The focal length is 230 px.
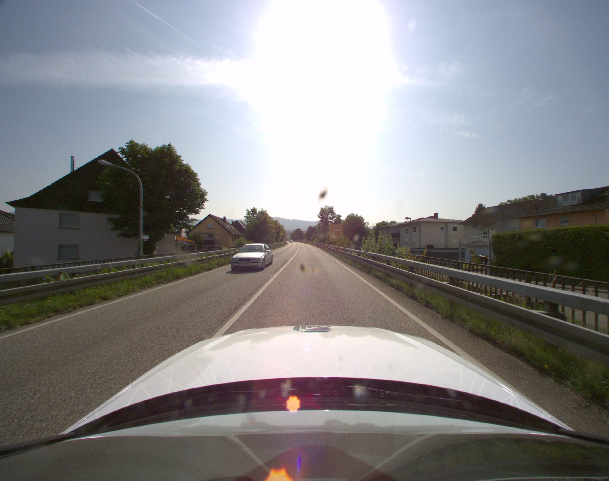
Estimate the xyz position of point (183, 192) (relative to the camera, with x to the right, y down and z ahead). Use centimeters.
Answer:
(-1226, -449, 2231)

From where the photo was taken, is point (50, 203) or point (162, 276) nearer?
point (162, 276)

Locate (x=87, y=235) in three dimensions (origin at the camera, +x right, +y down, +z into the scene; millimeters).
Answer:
(-21783, -374, 22460)

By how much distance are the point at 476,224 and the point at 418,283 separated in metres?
40.2

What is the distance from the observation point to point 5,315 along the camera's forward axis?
4.23 meters

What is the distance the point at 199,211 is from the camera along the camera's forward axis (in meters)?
23.9

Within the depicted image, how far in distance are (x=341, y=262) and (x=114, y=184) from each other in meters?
21.5

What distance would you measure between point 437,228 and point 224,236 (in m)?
48.7

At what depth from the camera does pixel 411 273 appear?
681cm

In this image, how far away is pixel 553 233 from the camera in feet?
47.5

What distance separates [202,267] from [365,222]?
64.7 m

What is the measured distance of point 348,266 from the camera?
1349 centimetres

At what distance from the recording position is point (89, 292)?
19.5 feet

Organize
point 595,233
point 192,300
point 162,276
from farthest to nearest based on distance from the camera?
point 595,233, point 162,276, point 192,300

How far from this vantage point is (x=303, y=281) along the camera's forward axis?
867cm

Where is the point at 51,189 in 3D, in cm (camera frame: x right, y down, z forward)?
(-2338, -441, 2068)

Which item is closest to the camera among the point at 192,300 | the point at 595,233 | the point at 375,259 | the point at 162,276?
the point at 192,300

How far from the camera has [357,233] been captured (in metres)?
67.8

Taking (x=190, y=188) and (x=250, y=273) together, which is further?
(x=190, y=188)

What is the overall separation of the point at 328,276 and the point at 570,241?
15.2m

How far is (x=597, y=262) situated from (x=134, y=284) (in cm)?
2188

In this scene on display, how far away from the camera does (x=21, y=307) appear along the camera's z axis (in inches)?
180

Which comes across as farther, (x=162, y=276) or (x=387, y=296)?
(x=162, y=276)
